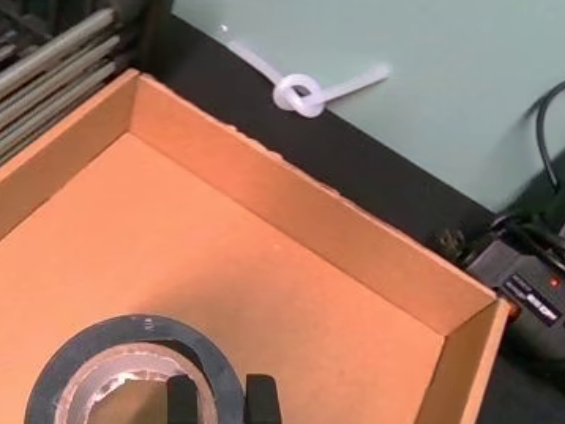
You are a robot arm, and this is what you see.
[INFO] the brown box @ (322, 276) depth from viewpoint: 0.303 meters
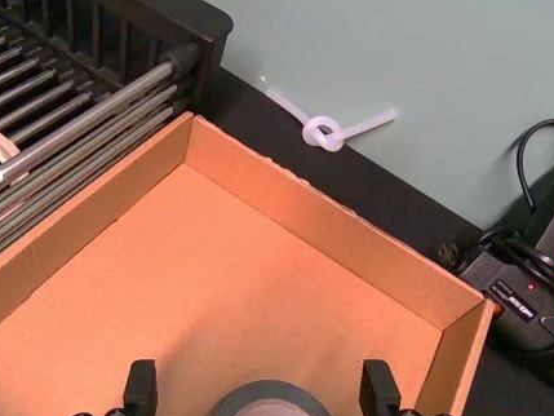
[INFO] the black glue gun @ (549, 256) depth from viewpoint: 0.272 meters
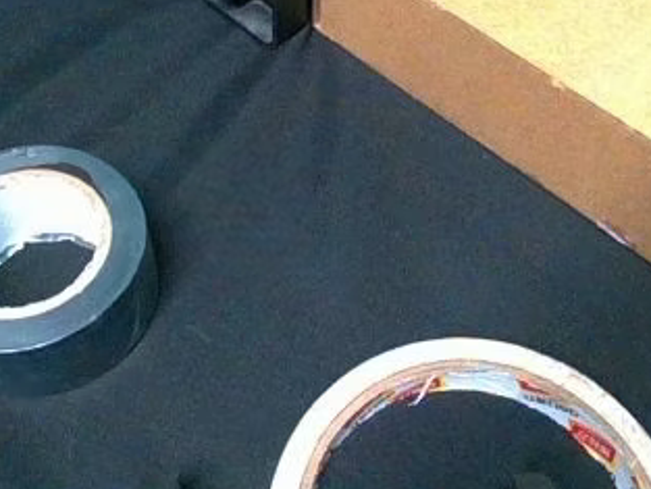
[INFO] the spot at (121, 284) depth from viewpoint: 0.186 meters
